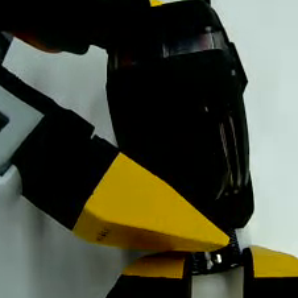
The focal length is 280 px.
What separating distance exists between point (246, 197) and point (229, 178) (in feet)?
0.056

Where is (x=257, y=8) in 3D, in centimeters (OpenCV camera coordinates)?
(9.1, -12.3, 20.8)

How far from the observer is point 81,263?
0.499 ft

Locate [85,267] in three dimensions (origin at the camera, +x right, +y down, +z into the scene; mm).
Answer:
(-40, 68, 150)

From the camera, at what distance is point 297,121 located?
0.151 metres

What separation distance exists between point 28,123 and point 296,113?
14.8 cm

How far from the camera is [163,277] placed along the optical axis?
0.090 m

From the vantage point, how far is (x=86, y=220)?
79 mm

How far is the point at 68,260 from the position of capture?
0.508 ft

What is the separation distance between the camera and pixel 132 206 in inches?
3.14

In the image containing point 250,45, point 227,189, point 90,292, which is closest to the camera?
point 227,189

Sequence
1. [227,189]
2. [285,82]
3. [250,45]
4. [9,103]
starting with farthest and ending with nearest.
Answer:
[250,45], [285,82], [227,189], [9,103]

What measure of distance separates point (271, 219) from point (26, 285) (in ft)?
0.505

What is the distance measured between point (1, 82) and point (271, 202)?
5.30 inches

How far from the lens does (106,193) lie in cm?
7.8

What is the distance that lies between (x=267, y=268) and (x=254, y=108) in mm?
109

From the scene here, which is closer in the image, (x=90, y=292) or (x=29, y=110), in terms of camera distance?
(x=29, y=110)

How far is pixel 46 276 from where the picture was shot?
0.153 m

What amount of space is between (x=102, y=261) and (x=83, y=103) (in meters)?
0.115

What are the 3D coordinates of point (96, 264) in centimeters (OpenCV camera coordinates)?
(-3.2, 6.5, 14.9)

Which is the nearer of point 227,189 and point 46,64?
point 227,189

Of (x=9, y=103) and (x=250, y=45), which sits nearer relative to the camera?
(x=9, y=103)

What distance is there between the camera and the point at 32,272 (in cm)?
15.7
